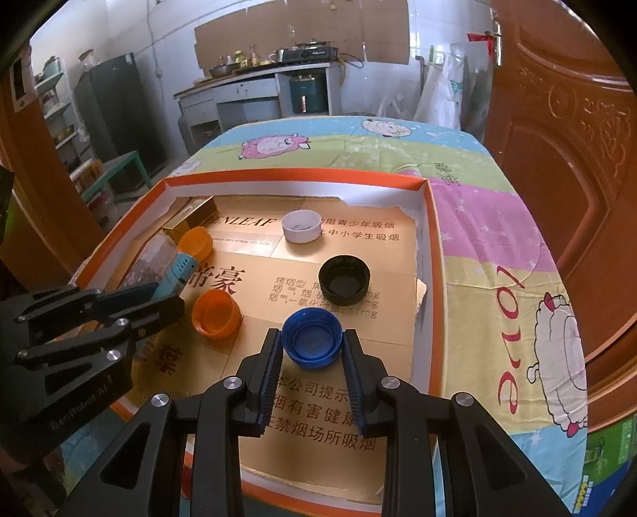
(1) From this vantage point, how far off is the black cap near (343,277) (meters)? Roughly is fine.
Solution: 0.15
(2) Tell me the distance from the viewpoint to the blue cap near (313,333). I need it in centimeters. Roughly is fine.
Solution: 12
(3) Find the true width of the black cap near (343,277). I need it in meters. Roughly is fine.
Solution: 0.03
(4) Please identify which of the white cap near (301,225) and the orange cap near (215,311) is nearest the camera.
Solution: orange cap
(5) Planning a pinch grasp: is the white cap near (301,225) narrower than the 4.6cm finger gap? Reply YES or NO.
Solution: YES
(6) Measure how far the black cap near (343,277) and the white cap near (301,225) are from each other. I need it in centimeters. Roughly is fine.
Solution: 6
